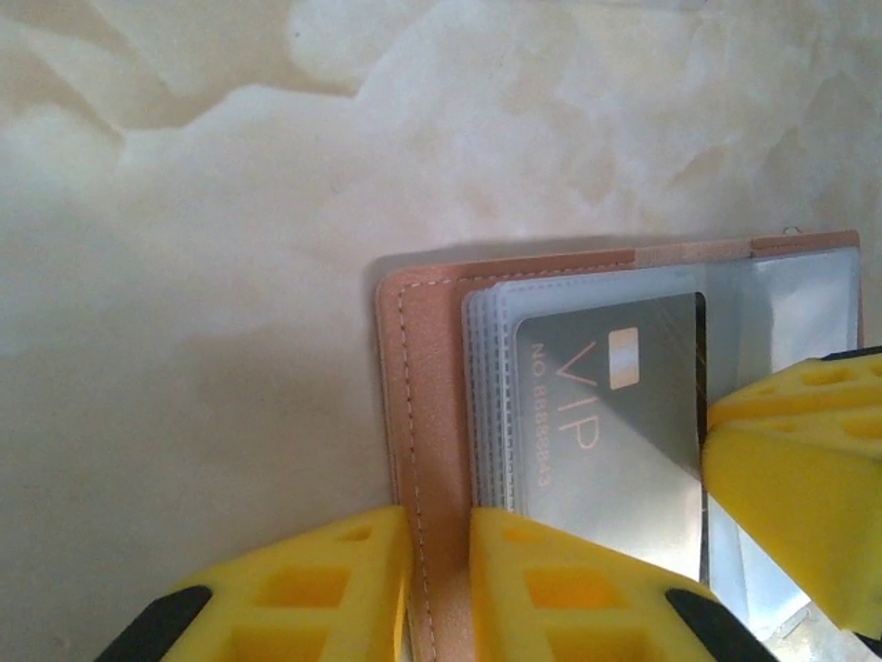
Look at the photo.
Input: For the card holder at pixel (414, 400) to end up at the grey vip card at pixel (607, 428), does it shift right or left?
A: left
B: right
Output: B
Input: Which vertical direction in the image takes the gripper away from the card holder at pixel (414, 400), down or up?
A: down
B: up
Output: A
